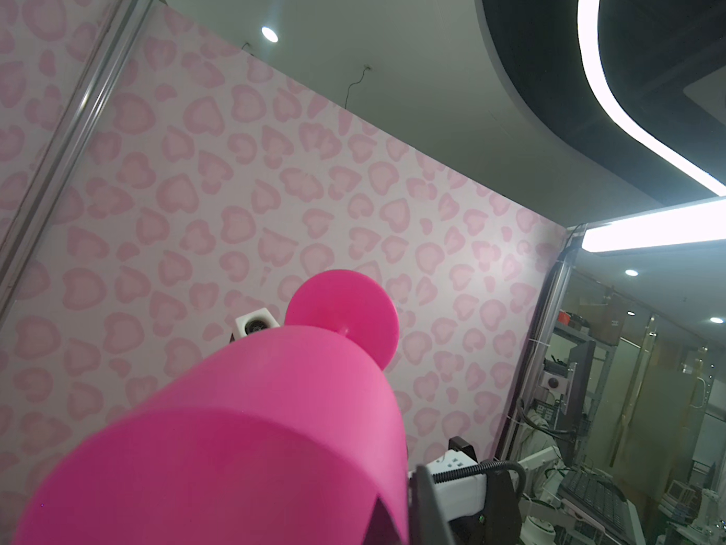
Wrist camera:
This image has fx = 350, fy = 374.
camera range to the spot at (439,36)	77.4 in
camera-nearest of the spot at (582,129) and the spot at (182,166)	the spot at (182,166)
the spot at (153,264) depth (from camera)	28.5 in
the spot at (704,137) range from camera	70.5 in
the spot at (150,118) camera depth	28.6 in
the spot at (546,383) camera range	30.8 in
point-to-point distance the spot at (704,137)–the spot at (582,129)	26.9 in
